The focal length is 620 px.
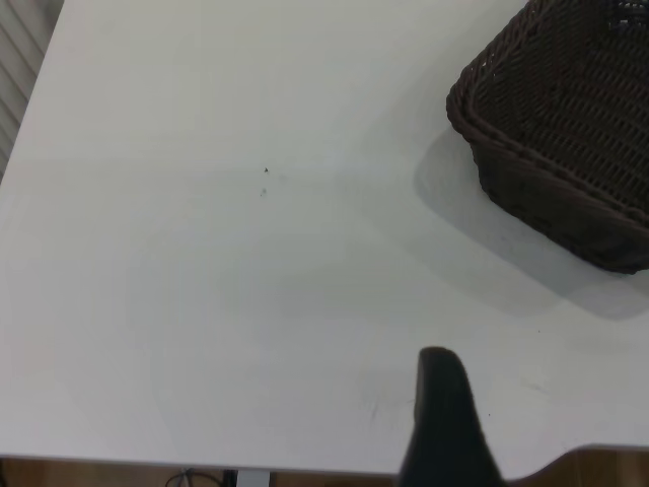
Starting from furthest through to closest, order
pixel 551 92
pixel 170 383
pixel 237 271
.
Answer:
pixel 551 92, pixel 237 271, pixel 170 383

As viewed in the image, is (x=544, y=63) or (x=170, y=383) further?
(x=544, y=63)

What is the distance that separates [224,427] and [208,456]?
0.066 feet

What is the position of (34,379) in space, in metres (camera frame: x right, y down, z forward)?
(-0.204, 0.089, 0.431)

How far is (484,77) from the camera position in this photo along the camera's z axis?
1.419ft

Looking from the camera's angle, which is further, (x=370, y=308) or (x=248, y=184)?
(x=248, y=184)

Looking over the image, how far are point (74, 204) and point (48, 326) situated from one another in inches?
4.00

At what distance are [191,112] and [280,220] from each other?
13.4cm

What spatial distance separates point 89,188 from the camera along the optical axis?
50.1 cm

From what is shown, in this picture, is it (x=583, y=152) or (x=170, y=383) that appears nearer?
(x=170, y=383)

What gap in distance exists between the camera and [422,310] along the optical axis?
1.472 feet

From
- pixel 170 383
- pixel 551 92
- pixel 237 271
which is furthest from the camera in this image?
pixel 551 92

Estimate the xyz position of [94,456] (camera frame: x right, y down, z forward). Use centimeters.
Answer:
(-15.4, 13.4, 40.8)

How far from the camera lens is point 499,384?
0.42 m

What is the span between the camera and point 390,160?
1.672 ft

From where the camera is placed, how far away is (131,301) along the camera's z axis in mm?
456

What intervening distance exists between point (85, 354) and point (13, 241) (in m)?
0.11

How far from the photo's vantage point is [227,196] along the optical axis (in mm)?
496

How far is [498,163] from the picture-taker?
41.6 cm

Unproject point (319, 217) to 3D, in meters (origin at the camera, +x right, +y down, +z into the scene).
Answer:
(-0.009, -0.026, 0.486)

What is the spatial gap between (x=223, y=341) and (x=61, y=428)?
0.12 metres

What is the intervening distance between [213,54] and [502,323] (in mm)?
345

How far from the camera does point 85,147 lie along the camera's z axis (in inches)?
20.43
